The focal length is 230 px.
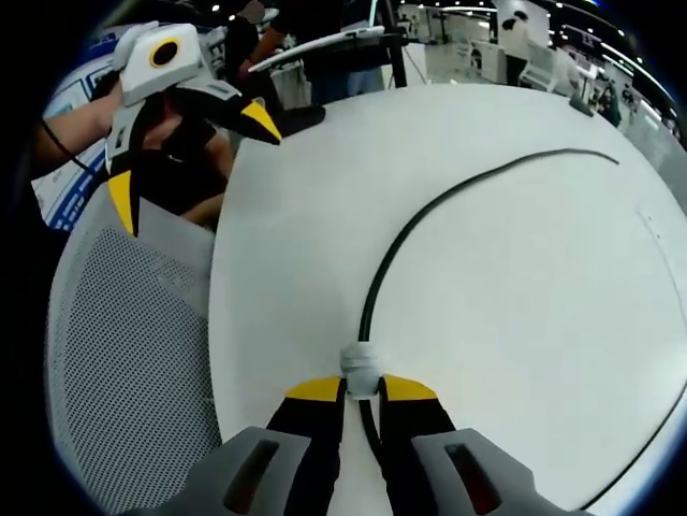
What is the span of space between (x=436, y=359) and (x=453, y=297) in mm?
44

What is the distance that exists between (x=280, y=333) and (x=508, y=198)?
232mm

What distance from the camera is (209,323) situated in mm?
171

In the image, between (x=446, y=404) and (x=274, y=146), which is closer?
(x=446, y=404)

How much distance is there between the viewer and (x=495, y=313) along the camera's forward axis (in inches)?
5.10

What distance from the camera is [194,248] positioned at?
8.31 inches

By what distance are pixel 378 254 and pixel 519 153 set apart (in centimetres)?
23.7

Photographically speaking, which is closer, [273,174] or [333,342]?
[333,342]

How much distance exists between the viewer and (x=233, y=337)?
161mm

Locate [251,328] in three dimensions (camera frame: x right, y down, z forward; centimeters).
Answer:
(-8.0, 4.8, 16.2)

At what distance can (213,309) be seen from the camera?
7.05 inches

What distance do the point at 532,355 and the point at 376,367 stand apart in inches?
4.24

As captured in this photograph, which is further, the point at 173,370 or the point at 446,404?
the point at 173,370

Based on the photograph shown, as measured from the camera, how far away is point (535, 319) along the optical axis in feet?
0.389

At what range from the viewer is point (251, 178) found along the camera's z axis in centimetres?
27.6

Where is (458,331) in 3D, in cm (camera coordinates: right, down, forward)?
(6.8, 4.1, 13.0)

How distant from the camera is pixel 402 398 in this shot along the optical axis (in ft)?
0.268

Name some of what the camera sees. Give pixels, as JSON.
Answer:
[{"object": "black cable", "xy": [394, 248]}, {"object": "white cable gland", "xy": [360, 363]}]
